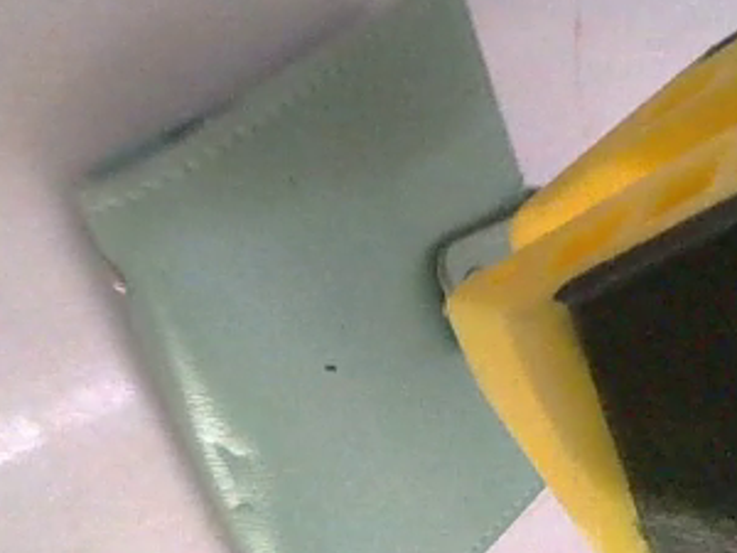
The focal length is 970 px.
Report the depth value at the card holder at pixel <320, 384>.
a: 328 millimetres
b: 171 millimetres
c: 628 millimetres
b
Report the depth value at the surface at <94, 183>.
a: 60 millimetres
b: 146 millimetres
c: 93 millimetres
d: 38 millimetres
b
Report the depth value at the surface at <128, 396>.
a: 158 millimetres
b: 111 millimetres
a
Report the depth value at the surface at <330, 242>.
a: 165 millimetres
b: 79 millimetres
c: 38 millimetres
a
Report the depth value at the surface at <163, 288>.
a: 155 millimetres
b: 270 millimetres
a
Report the depth value at the surface at <627, 94>.
a: 99 millimetres
b: 149 millimetres
c: 224 millimetres
c
In this photo, does the surface at <197, 20> lie less than 64 millimetres from the point the shot was taken from?
a: Yes
b: No
b
